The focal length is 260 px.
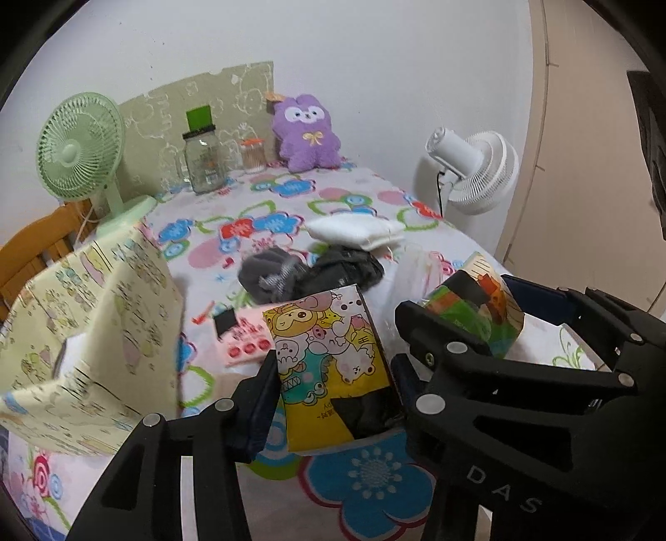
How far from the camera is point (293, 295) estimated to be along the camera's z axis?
203 mm

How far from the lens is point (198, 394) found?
6.34 inches

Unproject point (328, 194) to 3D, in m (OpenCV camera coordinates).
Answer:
(-0.011, -0.160, 0.404)

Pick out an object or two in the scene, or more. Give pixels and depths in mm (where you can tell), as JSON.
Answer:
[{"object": "purple plush", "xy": [308, 133], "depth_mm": 473}, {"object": "pale yellow fabric box", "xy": [96, 333]}, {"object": "flowered bedspread", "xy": [367, 474], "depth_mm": 123}, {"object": "pink pack", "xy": [245, 337], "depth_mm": 169}, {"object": "glass jar", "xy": [204, 162]}, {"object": "clear plastic bag", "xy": [416, 266]}]

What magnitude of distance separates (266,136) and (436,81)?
57.0cm

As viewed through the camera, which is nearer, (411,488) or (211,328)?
(411,488)

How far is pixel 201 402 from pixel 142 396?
0.186 feet

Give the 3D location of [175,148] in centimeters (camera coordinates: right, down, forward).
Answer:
(-39.8, -35.5, 47.4)

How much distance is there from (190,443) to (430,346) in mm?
90

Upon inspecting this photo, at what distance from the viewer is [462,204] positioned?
654mm

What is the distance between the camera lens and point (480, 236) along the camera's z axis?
111.1 cm

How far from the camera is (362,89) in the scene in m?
0.539

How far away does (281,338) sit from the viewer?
10.9 cm

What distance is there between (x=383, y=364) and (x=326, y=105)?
0.686m

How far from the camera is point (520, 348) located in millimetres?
178

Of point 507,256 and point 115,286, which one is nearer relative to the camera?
point 115,286

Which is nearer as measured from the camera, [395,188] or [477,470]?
[477,470]

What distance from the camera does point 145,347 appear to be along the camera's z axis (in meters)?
0.127
